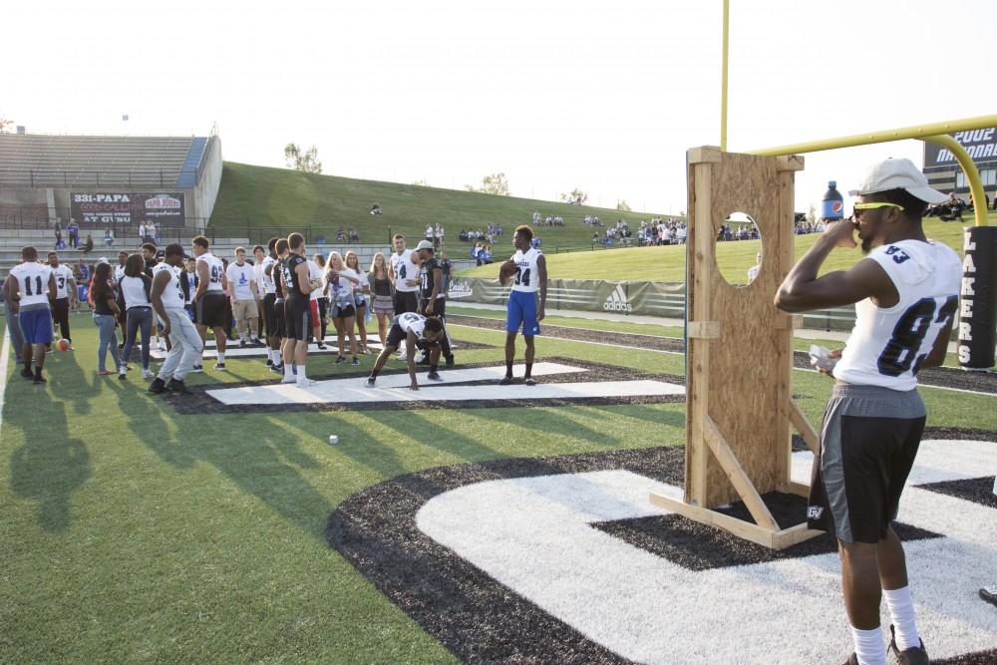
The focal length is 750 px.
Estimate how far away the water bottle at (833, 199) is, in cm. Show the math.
Endpoints: (832, 180), (831, 222)
Real size ≈ 18.6 cm
Apparent size = √((832 − 831)² + (222 − 180)²) = 42 px
Depth = focal length × real size / apparent size = 750 × 18.6 / 42 = 332.1 cm
